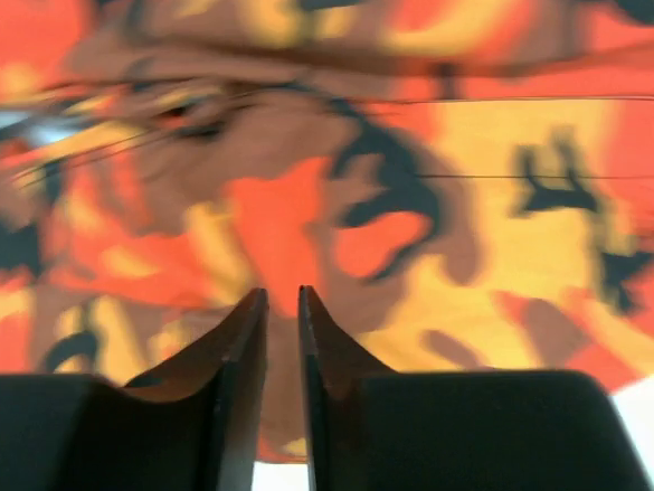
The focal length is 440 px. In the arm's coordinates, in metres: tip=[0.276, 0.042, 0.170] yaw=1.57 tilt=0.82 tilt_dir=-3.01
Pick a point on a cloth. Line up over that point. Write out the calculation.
Cloth: at (414, 142)
Going straight down, the gripper lands at: (322, 254)
Offset right in the picture ≈ 0.057 m
Offset up in the picture ≈ 0.069 m
Picture right, in the arm's axes = (cos(yaw), sin(yaw)) = (cos(1.57), sin(1.57)) = (0.001, 1.000)
Picture up, in the arm's axes = (-sin(yaw), cos(yaw)) = (-1.000, 0.001)
Move = offset right × picture right + offset up × picture up = 0.057 × (0.001, 1.000) + 0.069 × (-1.000, 0.001) = (-0.069, 0.057) m
New position = tip + move = (0.276, 0.042) + (-0.069, 0.057) = (0.207, 0.099) m
Length of the move = √((-0.069)² + 0.057²) = 0.089 m
Lined up to begin with (within 0.02 m)? 0.089 ≥ 0.02, so no
